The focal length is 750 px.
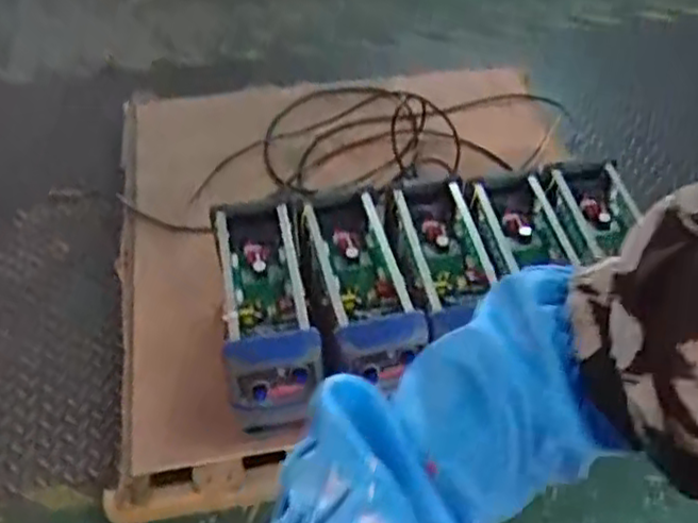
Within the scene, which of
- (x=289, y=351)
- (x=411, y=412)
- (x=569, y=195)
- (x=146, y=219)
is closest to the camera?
(x=411, y=412)

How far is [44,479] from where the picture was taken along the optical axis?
4.879ft

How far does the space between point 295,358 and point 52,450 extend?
0.623 metres

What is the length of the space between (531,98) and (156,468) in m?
1.878

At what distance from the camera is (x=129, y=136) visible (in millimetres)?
2058

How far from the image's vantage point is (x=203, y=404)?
1.349 meters

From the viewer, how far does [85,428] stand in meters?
1.533

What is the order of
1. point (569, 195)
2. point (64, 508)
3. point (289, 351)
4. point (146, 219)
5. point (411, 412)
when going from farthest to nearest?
point (146, 219)
point (569, 195)
point (64, 508)
point (289, 351)
point (411, 412)

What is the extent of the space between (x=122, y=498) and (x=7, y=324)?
611 mm

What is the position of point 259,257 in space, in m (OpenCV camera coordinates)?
(-0.168, -0.007, 1.419)

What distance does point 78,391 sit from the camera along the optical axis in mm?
1640

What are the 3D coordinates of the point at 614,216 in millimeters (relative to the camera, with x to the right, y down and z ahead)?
(558, -95, 1552)

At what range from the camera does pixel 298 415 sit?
130.2 cm

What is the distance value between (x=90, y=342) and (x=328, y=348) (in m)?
0.690

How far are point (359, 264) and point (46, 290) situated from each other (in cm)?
87.9

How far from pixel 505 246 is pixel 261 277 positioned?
464mm

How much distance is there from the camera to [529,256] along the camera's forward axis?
1.410 meters

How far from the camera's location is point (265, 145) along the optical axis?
201.6cm

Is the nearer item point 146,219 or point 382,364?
point 382,364

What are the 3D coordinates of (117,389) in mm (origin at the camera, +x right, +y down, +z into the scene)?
(-466, 259, 1543)

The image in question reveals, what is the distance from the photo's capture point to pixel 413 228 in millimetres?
1572

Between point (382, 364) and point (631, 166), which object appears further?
point (631, 166)

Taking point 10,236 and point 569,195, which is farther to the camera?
point 10,236
